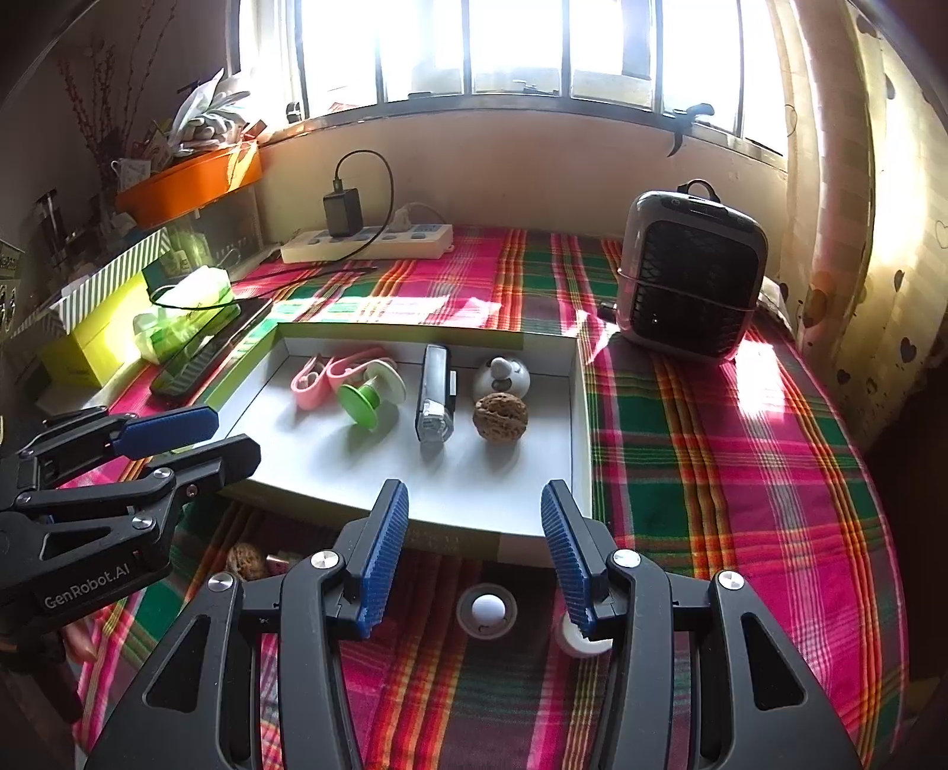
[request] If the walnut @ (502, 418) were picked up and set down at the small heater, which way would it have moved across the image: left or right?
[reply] right
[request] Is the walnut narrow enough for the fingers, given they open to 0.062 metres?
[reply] yes
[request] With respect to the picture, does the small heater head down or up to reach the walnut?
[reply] down
